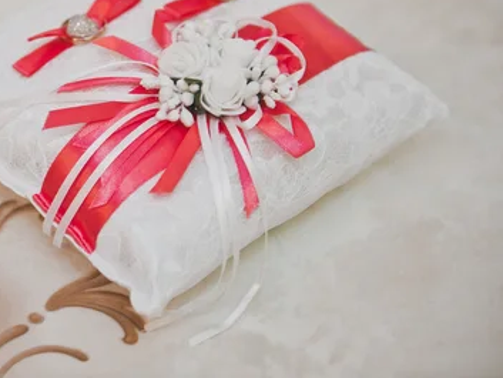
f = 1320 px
In this picture, how far from the camera is the red ribbon seen at [174, 136], in centimetres? Roughly is fine. -> 57 cm.
In this picture, how far from the camera is the ribbon tail seen at [242, 164], in centimetres? Roughly is fine. -> 56 cm.
In this picture, how far from the camera is the white ribbon streamer seen at [84, 161], in centimetres? Roughly is fine. -> 56 cm.
